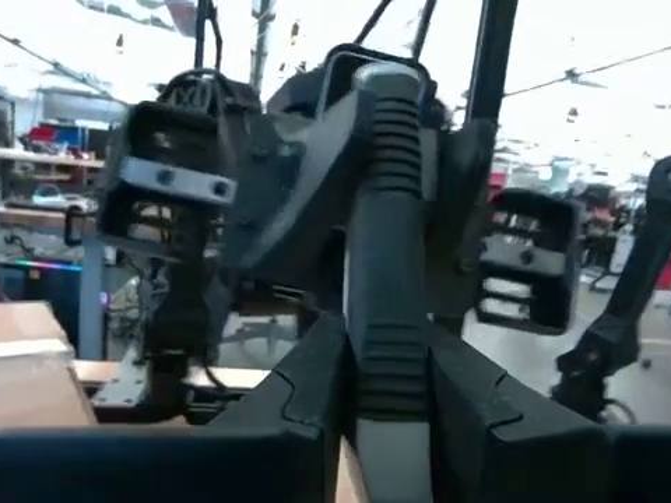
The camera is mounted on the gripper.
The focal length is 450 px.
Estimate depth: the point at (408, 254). 9.2cm from the camera.
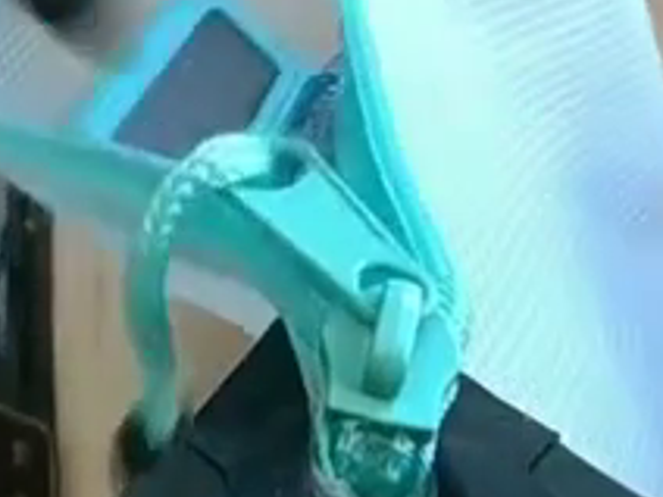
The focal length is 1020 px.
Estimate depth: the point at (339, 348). 8.4cm from the camera.
